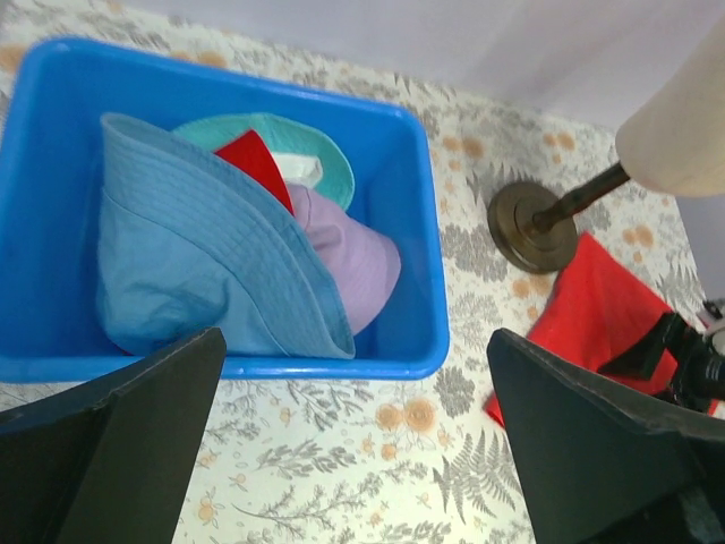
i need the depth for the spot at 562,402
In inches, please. The spot at 562,402 sits about 3.8 inches away.
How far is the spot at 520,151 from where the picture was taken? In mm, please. 745 millimeters.
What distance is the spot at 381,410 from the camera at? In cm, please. Roughly 51.6 centimeters.
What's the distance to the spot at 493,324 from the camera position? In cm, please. About 61.0 centimeters.
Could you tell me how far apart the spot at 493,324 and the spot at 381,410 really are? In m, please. Around 0.206 meters.
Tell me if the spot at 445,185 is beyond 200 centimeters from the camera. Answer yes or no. no
